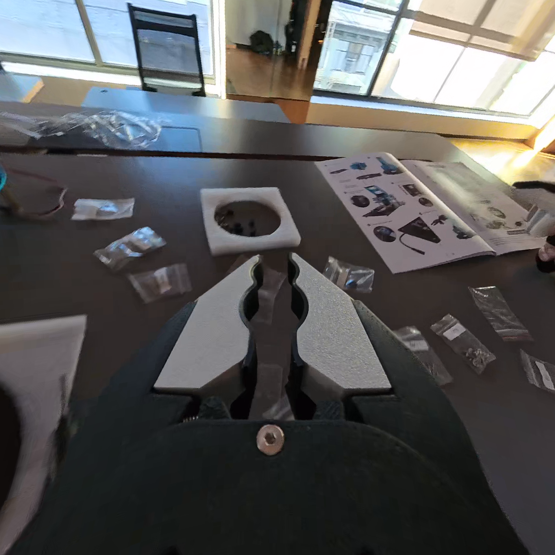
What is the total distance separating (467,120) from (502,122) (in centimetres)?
80.7

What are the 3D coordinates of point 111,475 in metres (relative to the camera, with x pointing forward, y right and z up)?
(0.045, -0.032, -0.039)

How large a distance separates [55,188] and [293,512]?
42.7 centimetres

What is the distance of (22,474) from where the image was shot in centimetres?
14.8

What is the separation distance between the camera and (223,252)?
11.09 inches

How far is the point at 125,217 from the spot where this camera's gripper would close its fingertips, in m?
0.248

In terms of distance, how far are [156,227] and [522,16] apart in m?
5.440

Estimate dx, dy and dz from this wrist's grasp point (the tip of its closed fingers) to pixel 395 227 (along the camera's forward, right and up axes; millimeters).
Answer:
(217, 189, 65)

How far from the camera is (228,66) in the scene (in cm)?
223.9

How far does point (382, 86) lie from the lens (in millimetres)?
3338

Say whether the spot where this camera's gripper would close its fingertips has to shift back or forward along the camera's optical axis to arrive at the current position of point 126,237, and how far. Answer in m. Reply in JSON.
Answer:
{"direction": "forward", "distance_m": 0.123}

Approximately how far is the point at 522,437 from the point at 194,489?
308mm

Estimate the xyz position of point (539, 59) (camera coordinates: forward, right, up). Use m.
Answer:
(3.512, 3.952, 3.290)

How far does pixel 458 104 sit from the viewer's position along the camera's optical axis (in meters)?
3.805

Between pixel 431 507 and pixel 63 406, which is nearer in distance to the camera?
pixel 431 507

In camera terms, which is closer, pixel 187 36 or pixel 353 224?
pixel 353 224

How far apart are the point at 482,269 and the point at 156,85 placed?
93.58 inches

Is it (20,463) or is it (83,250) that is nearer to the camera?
(20,463)

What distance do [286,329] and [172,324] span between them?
16.5 centimetres

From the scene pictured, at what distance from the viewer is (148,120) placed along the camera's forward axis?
443 mm

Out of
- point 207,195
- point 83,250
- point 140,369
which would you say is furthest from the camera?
point 207,195

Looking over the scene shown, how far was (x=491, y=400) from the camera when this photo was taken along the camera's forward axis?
227mm

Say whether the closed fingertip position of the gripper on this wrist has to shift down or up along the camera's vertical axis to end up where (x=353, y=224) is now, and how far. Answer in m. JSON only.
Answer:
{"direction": "up", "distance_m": 0.069}

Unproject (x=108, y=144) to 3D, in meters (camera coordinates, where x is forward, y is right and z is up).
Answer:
(0.381, -0.276, 0.217)

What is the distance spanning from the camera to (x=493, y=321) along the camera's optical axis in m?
0.288

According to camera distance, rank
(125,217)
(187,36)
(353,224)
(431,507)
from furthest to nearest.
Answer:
1. (187,36)
2. (353,224)
3. (125,217)
4. (431,507)

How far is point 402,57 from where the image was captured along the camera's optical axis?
3.114 m
